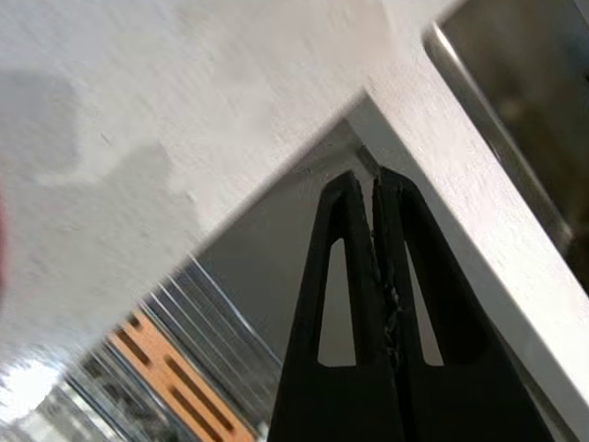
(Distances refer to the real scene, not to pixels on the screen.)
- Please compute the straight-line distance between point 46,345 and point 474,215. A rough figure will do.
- Roughly 37 cm
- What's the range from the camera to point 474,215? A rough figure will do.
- Roughly 52 cm
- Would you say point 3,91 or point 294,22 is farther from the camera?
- Point 294,22
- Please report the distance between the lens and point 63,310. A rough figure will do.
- Roughly 30 cm
